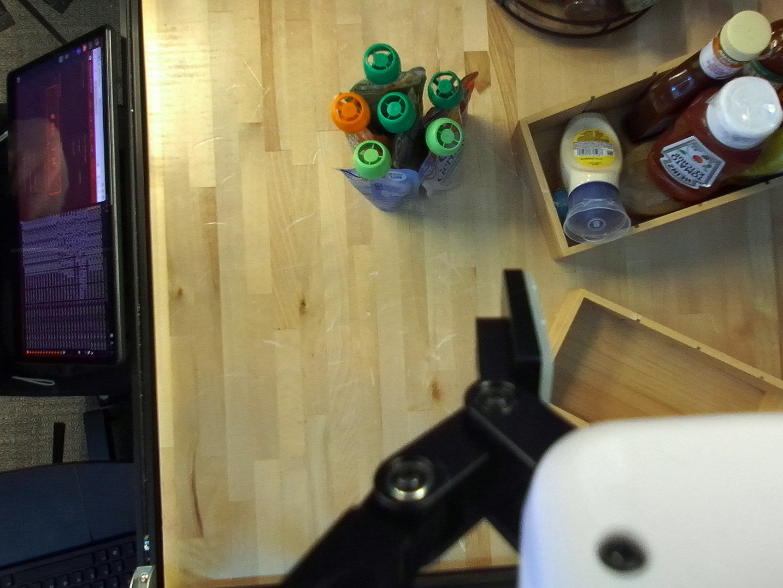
The ketchup bottle at (702, 145) has a width of seven centimetres.
The estimated depth of the pale squeeze bottle at (592, 173) from the camera is fifty-five centimetres.
